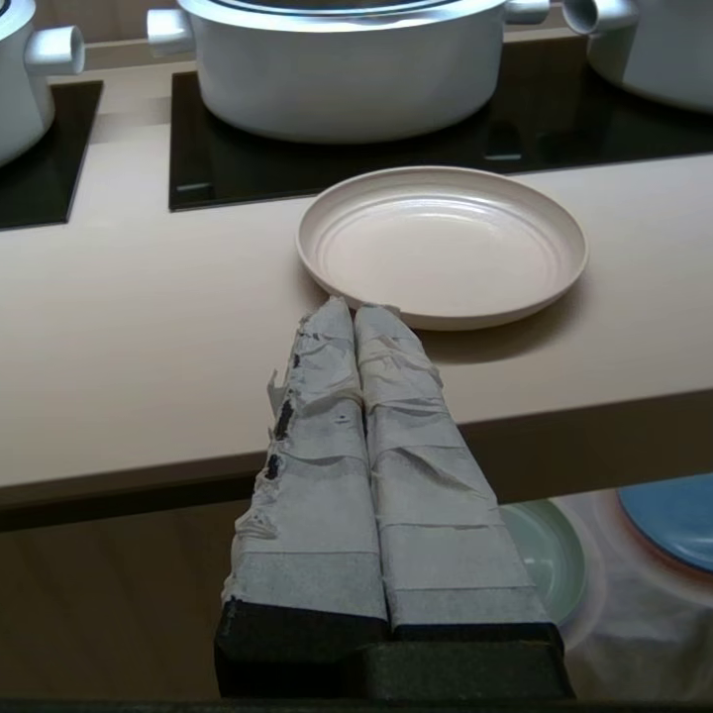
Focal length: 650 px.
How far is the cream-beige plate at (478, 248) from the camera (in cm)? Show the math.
True size ≈ 19.2 cm
Opposite edges: (298, 248), (587, 248)
Size in pixels = 587 - 298 = 289 px
Distance from the camera = focal length × true size / size in pixels = 650 × 19.2 / 289 = 43.2 cm
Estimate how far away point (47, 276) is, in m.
0.47
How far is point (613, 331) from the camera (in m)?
0.40
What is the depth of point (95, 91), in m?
0.76
